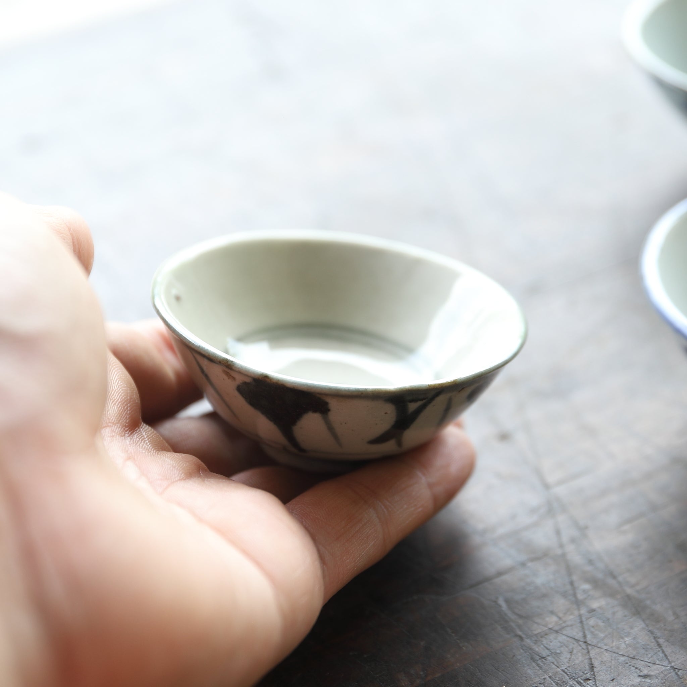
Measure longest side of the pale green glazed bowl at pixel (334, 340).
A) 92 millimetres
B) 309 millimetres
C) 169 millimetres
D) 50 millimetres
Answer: A)
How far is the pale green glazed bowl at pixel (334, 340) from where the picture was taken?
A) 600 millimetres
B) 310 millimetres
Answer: B)
